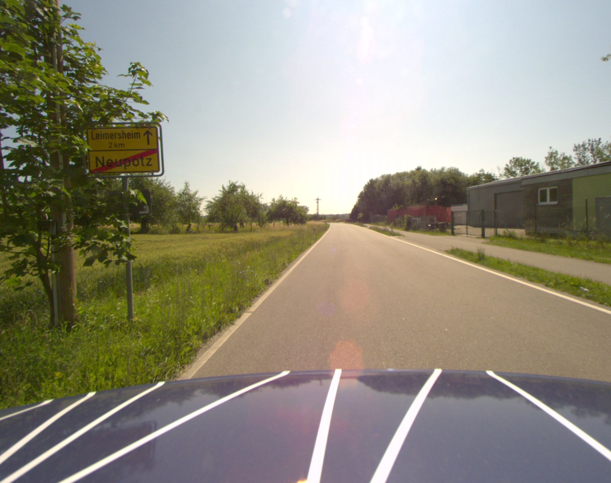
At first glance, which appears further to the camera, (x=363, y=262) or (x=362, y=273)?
(x=363, y=262)

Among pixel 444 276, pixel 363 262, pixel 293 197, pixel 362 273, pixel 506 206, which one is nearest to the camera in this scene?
pixel 444 276

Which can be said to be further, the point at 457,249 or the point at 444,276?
the point at 457,249

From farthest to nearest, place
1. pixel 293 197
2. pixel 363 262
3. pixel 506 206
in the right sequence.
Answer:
pixel 293 197, pixel 506 206, pixel 363 262

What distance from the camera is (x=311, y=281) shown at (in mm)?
8198

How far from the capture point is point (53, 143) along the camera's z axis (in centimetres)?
357

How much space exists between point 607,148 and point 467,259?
2615 inches

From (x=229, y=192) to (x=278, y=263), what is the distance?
38.8m

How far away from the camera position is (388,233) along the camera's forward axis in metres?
27.4

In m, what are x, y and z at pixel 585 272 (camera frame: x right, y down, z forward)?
(7.63, 0.87, 7.28)

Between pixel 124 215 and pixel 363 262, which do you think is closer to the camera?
pixel 124 215

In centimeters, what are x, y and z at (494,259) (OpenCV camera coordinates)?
(702, 67, 1023)

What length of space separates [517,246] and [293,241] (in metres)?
11.8

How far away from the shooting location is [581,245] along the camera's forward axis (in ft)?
34.7

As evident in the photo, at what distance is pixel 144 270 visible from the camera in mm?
7339

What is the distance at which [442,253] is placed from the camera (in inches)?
496

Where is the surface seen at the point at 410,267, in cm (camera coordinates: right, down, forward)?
(351, 85, 948)

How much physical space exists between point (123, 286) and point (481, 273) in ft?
29.2

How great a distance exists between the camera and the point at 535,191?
18.0 metres

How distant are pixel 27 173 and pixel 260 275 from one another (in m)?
5.42

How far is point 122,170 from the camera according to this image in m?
3.93

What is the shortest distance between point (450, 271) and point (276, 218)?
40.6 m

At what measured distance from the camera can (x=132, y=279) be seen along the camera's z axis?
7107mm
